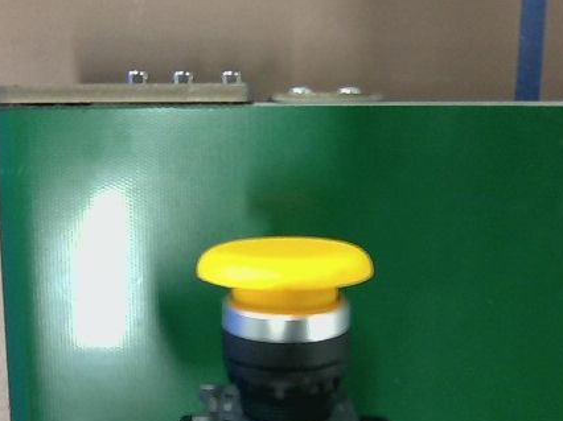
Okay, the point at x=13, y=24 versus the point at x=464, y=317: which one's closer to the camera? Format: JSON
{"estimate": "point at x=464, y=317"}
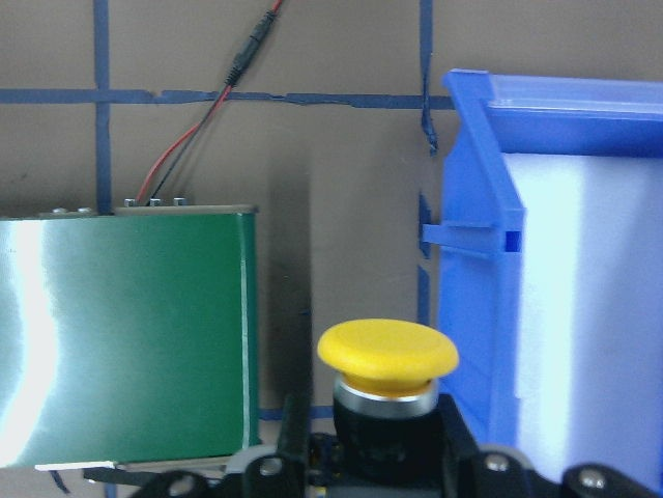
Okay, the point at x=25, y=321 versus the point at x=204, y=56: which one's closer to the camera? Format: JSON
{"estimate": "point at x=25, y=321"}
